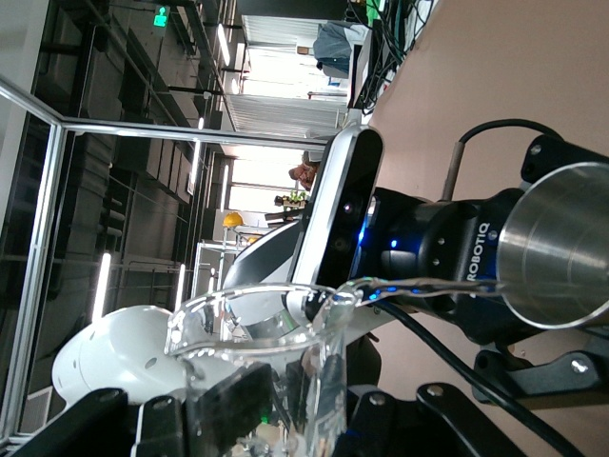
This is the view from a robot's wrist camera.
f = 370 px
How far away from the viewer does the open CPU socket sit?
This image doesn't seem to have an open CPU socket in it.
Find the jigger and give the pixel.
(560, 248)
How far is pixel (290, 388) located from pixel (352, 334)?
Roughly 15.4 cm in a straight line.
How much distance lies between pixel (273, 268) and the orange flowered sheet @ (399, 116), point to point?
The camera can't see the orange flowered sheet from here.
Locate any cup and estimate the distance from the camera (centimetres).
(271, 353), 10.7 cm
